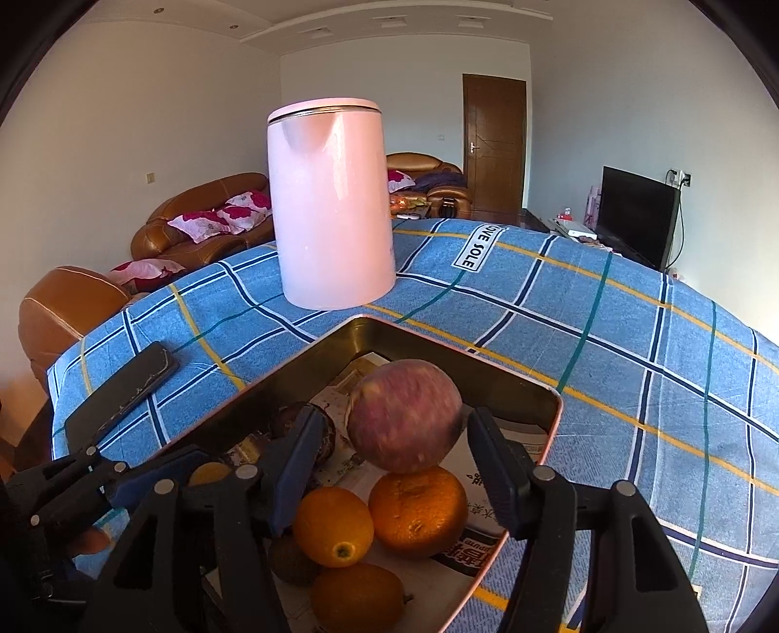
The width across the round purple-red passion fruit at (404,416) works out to 5 cm.
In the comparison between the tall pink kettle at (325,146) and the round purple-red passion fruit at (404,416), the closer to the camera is the round purple-red passion fruit.
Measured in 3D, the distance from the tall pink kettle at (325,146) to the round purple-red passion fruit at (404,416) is 23 cm.
